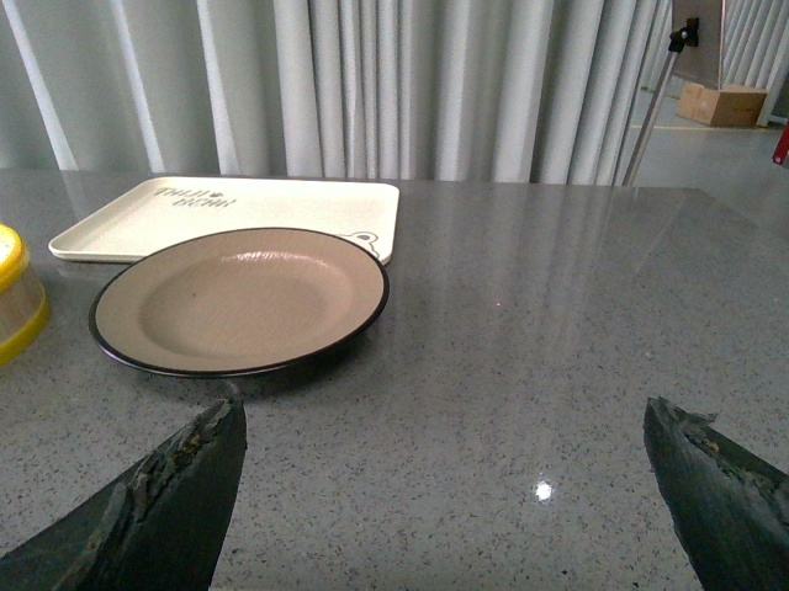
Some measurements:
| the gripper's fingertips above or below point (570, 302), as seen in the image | Below |
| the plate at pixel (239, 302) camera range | 42.1 cm |
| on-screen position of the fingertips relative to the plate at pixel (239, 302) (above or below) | Below |
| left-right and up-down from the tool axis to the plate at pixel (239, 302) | Left by 14.2 cm, down by 14.2 cm |
